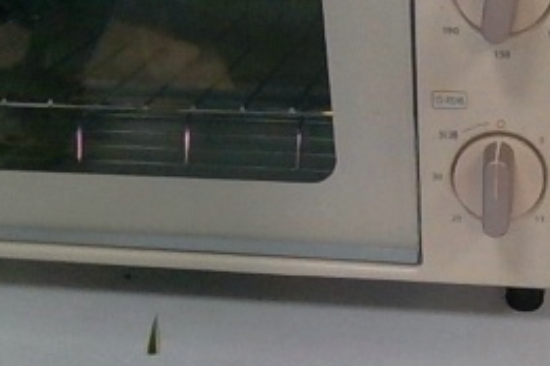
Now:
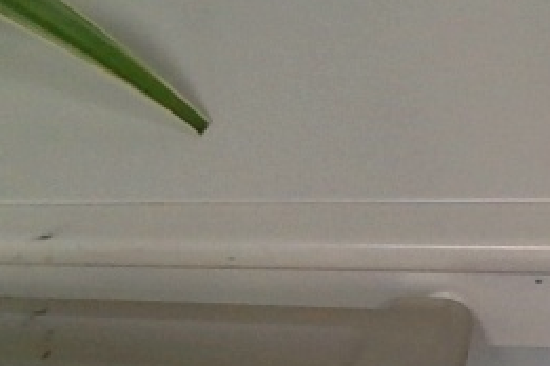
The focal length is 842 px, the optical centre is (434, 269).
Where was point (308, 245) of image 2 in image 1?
out of view
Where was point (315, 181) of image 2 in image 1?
out of view
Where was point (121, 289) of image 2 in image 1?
out of view
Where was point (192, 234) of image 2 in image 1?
out of view
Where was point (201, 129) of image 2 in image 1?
out of view
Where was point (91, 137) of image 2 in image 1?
out of view
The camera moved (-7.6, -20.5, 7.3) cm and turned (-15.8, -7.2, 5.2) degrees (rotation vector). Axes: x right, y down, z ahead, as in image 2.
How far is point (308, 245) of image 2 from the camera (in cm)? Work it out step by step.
Same point in image 1: out of view, so can't triangulate
Estimated depth ≈ 16.4 cm
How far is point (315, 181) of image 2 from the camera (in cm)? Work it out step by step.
Same point in image 1: out of view, so can't triangulate
Estimated depth ≈ 17.4 cm
